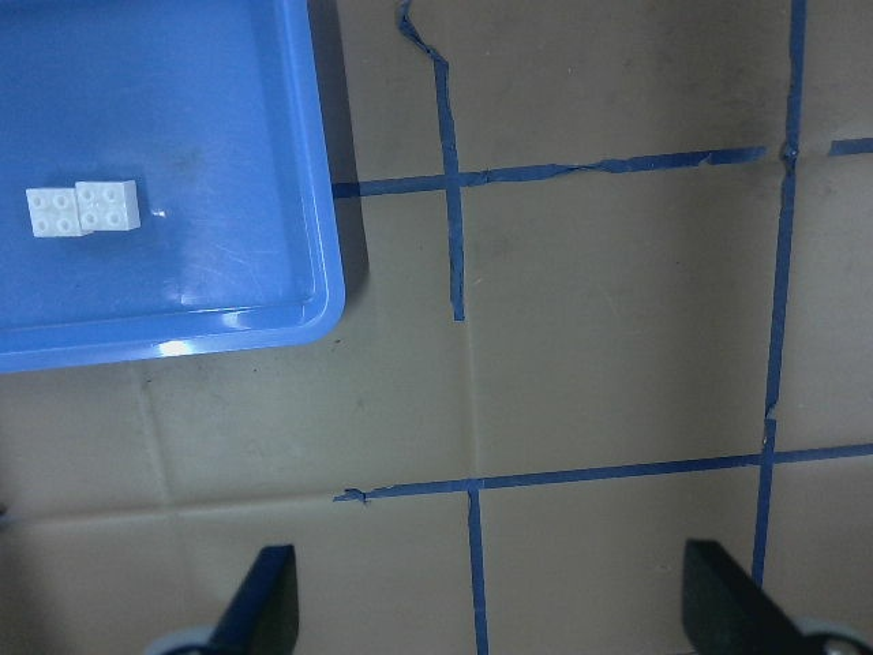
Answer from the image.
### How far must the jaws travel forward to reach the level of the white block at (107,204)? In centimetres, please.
27.4 cm.

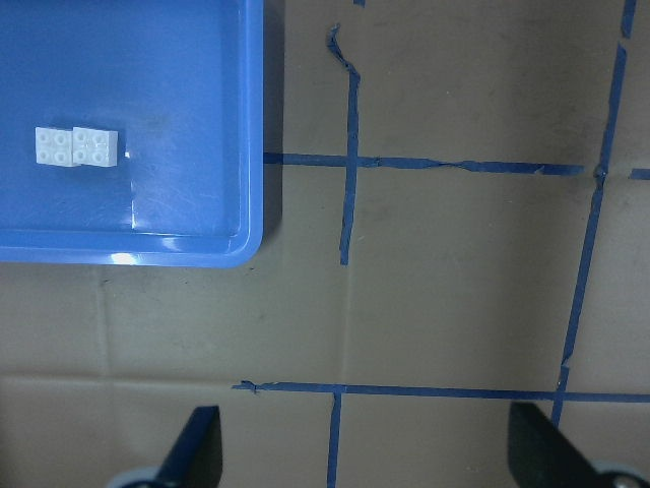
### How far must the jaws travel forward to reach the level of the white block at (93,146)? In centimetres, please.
27.3 cm.

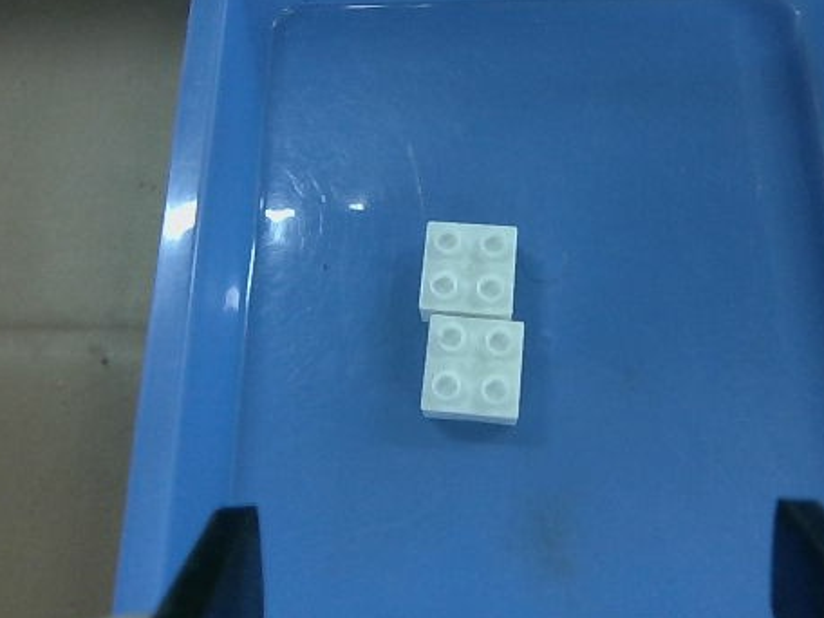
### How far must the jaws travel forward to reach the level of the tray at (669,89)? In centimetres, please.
18.2 cm.

